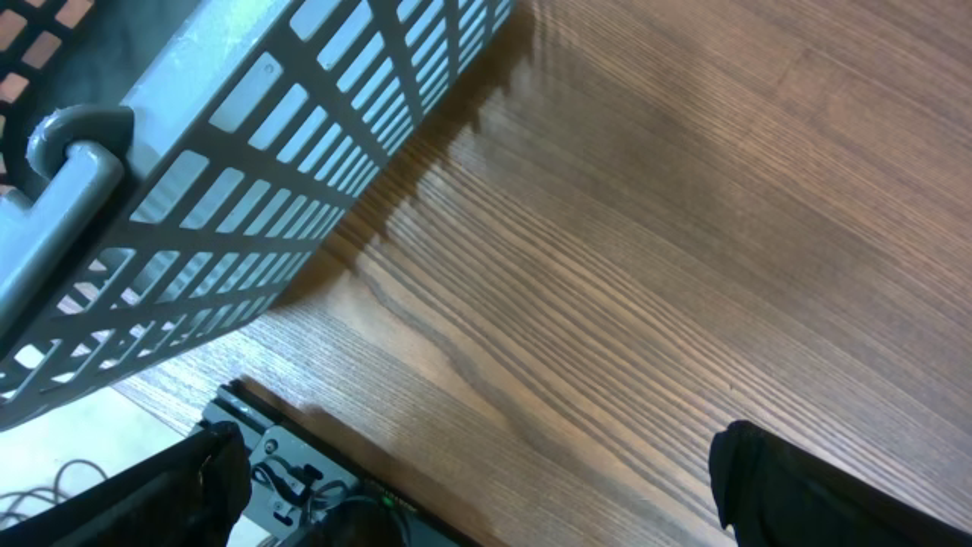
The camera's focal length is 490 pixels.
How much more must the gripper move forward for its fingers to be level with the grey plastic lattice basket at x=281, y=90? -> 96mm
sideways + vertical offset from gripper axis to the grey plastic lattice basket at x=281, y=90 -> left by 65mm, then up by 56mm
